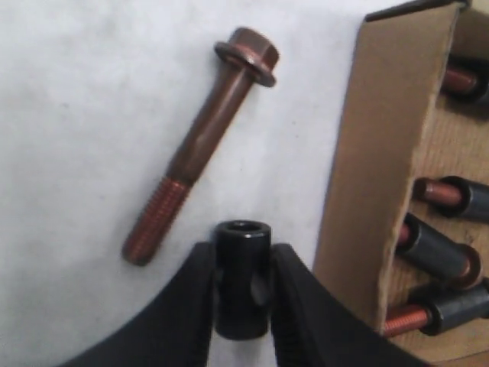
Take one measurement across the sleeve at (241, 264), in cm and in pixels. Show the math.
Real size ≈ 3.5 cm
Opposite edges: (241, 220), (241, 340)
Apparent size = 340 - 220 = 120 px
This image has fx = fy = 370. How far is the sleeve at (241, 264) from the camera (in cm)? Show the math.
Depth = focal length · real size / apparent size = 370 · 3.5 / 120 = 10.8 cm
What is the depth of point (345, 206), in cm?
12.9
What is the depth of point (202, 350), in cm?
9.2
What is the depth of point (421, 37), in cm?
10.9
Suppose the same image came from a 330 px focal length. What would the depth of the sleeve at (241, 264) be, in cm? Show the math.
Depth = focal length · real size / apparent size = 330 · 3.5 / 120 = 9.6 cm
